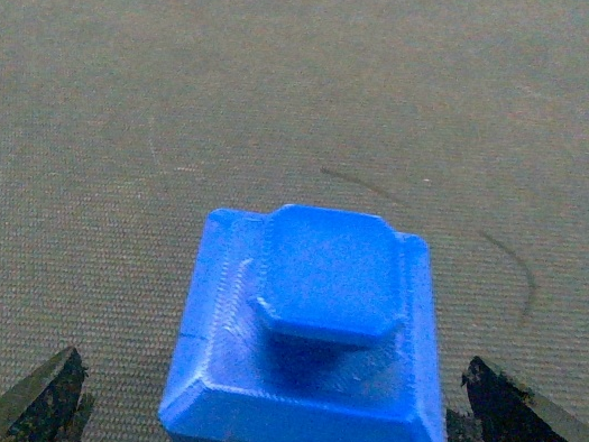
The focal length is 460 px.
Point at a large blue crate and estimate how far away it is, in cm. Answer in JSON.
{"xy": [303, 386], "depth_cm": 6.5}
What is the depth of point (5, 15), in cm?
26.3
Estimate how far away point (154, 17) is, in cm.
26.9
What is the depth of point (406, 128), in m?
0.217
